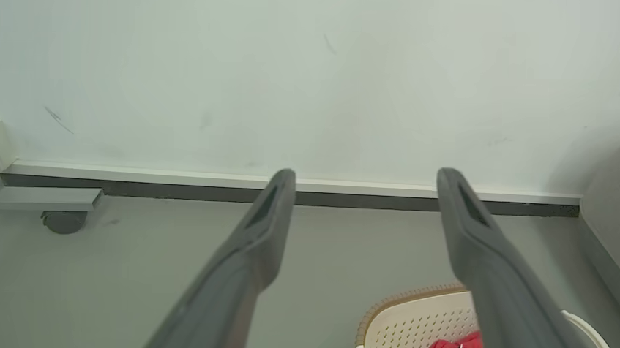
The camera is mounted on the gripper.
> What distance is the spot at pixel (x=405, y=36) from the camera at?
56.6 centimetres
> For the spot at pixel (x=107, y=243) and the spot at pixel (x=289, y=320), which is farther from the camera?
the spot at pixel (x=107, y=243)
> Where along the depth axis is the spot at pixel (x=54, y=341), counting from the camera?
54.9 centimetres
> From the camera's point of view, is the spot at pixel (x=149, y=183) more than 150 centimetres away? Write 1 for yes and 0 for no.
0
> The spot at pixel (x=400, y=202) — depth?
78.8 centimetres
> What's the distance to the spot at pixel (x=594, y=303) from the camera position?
60.7 centimetres
